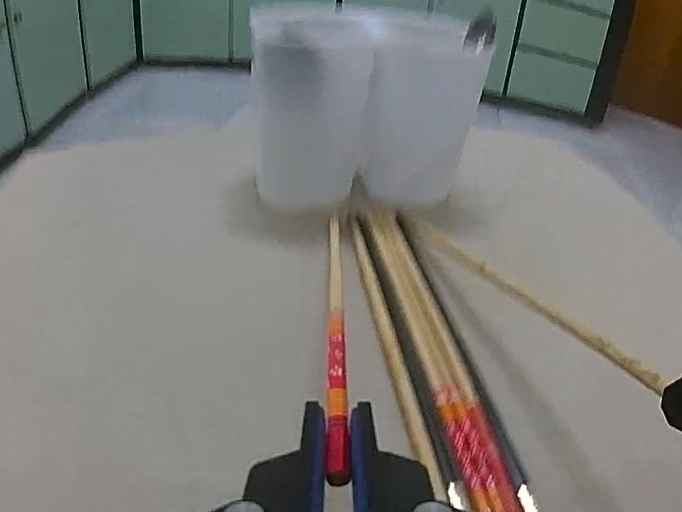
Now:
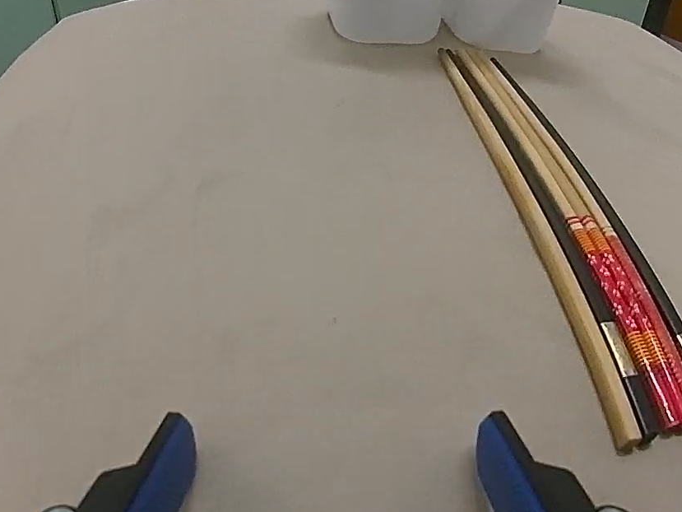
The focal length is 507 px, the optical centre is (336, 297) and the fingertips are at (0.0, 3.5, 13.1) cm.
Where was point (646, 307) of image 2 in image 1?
[493, 467]
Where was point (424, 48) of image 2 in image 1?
[337, 212]
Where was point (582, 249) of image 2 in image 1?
[444, 418]
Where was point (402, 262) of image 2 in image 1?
[289, 442]
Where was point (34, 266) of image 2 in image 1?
[12, 433]
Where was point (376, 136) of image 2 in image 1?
[280, 319]
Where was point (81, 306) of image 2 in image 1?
[50, 469]
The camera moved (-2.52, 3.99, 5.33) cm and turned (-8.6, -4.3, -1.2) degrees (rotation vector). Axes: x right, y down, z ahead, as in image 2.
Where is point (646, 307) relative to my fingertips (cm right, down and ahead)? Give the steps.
Match in image 1: (493, 467)
Lens distortion: too large to triangulate
Estimated depth: about 15.1 cm
Right of the camera: about 10.6 cm
Down from the camera: about 0.4 cm
From the fingertips = (right, down, depth) - fingertips = (10.6, 0.4, 15.1) - (0.0, 3.5, 13.1) = (10.6, -3.1, 2.0) cm
Between the fingers? no
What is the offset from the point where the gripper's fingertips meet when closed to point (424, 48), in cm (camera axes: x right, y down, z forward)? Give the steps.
Match in image 1: (337, 212)
Lens distortion: too large to triangulate
Estimated depth: about 27.4 cm
Right of the camera: about 5.3 cm
Down from the camera: about -14.9 cm
From the fingertips = (right, down, depth) - fingertips = (5.3, -14.9, 27.4) - (0.0, 3.5, 13.1) = (5.3, -18.4, 14.3) cm
Between the fingers? no
